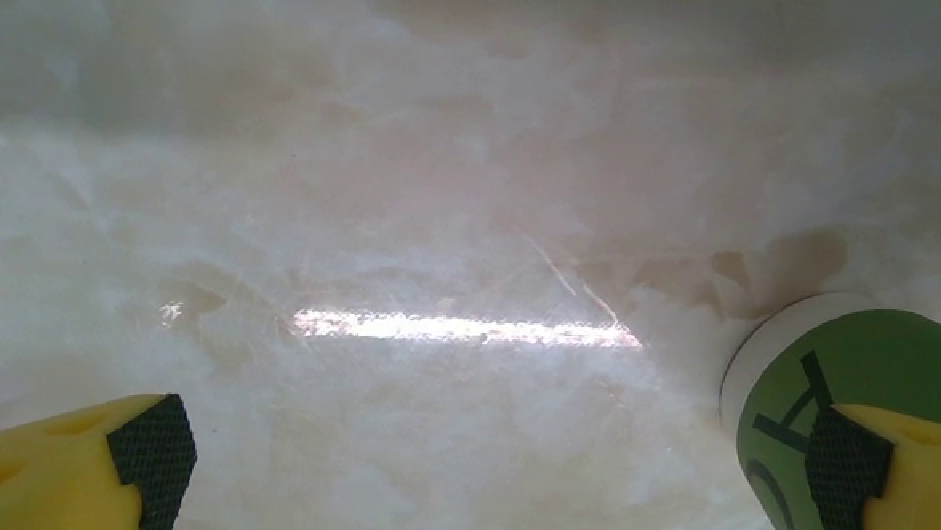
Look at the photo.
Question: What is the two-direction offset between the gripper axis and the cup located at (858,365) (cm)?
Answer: right: 8.3 centimetres; down: 2.5 centimetres

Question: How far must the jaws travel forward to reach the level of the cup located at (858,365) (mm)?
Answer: 44 millimetres

